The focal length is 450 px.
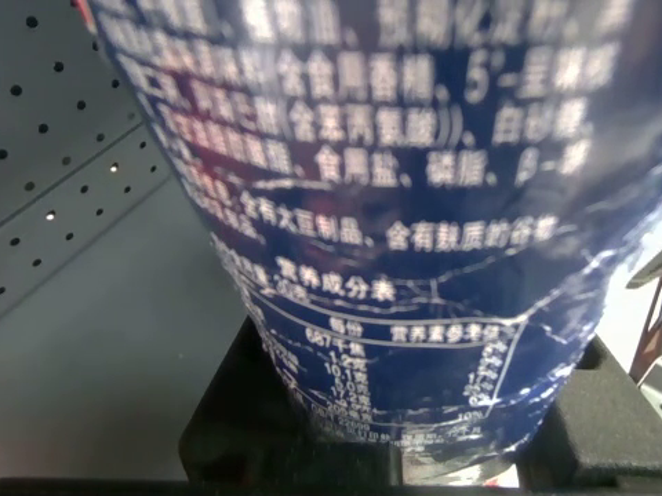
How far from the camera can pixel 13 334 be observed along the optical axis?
0.287 m

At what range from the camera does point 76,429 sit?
0.257 meters

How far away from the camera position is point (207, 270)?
315mm

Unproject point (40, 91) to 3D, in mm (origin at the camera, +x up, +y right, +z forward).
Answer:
(80, -148, 247)

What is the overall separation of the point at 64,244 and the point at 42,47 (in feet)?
0.393

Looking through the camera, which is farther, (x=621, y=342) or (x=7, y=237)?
(x=621, y=342)

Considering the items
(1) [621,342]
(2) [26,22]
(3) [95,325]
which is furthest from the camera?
(1) [621,342]

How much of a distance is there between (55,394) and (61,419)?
0.61 inches

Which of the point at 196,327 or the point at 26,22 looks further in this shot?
the point at 196,327

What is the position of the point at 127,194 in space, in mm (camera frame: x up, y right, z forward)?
(37, -139, 328)

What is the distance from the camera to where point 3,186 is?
0.835 feet

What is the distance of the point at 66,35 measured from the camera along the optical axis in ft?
0.805

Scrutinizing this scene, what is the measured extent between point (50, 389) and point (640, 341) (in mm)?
516

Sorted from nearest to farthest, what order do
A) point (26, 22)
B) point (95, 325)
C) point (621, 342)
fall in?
point (26, 22), point (95, 325), point (621, 342)

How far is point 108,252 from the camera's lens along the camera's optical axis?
32.1 centimetres

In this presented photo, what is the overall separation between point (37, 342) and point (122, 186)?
0.109 meters

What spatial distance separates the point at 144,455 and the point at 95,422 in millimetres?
34

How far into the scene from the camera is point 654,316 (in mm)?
452

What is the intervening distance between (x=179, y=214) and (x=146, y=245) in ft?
0.108

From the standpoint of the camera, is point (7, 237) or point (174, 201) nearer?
point (7, 237)

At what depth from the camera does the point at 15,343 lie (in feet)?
0.932

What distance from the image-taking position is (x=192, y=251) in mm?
324

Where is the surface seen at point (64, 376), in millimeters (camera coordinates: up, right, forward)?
(-74, -152, 273)
